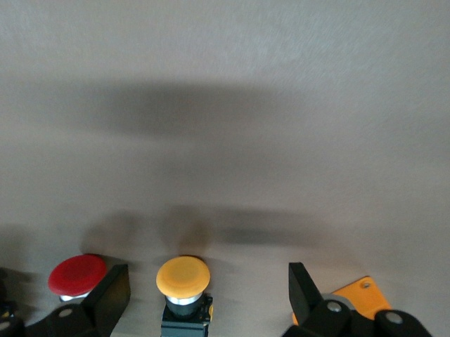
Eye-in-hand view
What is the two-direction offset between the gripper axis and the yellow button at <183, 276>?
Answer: Move 20 millimetres to the left and 22 millimetres down.
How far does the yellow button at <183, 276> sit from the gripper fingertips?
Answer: Distance is 43 millimetres.
